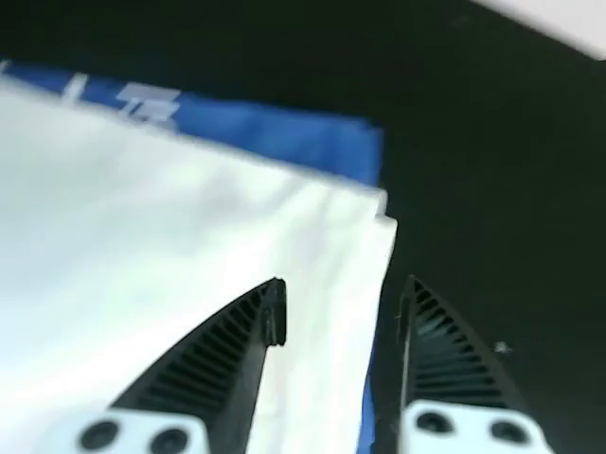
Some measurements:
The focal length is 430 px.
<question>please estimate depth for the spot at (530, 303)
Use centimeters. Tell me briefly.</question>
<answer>From the viewpoint of this photo, the spot at (530, 303) is 27.3cm away.</answer>
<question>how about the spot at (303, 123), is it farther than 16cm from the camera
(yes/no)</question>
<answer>yes</answer>
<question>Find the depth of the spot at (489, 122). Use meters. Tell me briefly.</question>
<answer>The distance from the camera to the spot at (489, 122) is 0.282m.</answer>
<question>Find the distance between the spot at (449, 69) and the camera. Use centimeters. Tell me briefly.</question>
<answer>From where the picture was taken, the spot at (449, 69) is about 27.5cm away.</answer>
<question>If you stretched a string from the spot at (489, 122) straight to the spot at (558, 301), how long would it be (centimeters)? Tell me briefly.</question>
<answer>The vector from the spot at (489, 122) to the spot at (558, 301) has a length of 12.6cm.</answer>
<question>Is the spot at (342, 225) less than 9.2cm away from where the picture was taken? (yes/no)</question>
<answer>no</answer>
